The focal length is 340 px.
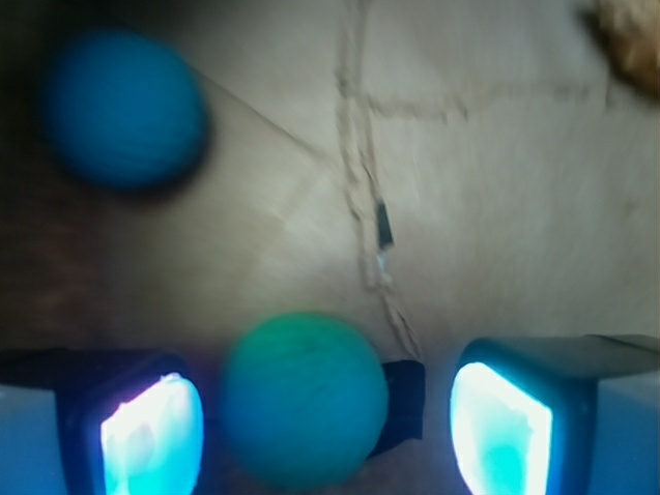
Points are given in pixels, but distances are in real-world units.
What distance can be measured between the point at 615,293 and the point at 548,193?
39 mm

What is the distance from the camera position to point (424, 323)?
0.353ft

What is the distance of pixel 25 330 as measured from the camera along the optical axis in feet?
0.296

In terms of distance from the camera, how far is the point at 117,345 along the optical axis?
0.368 ft

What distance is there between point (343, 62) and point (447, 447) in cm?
12.7

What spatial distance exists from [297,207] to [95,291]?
7.4cm

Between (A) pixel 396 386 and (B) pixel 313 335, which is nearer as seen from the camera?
(B) pixel 313 335

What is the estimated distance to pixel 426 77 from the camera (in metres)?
0.104

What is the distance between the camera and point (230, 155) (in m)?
0.108

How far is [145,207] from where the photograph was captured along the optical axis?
0.111 metres

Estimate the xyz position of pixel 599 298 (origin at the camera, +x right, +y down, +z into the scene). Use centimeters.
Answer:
(8.5, 1.6, 10.4)

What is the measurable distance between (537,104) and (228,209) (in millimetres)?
101

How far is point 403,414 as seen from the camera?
10.6 cm

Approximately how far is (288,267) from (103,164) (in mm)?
58

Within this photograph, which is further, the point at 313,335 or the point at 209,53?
the point at 209,53

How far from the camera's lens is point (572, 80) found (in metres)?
0.101

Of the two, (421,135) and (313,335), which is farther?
(421,135)

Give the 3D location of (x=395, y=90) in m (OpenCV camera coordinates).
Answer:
(0.020, -0.048, 0.105)

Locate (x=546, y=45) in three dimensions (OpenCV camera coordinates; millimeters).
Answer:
(67, -62, 101)

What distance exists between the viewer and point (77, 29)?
10.7 centimetres

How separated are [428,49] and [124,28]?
101 millimetres
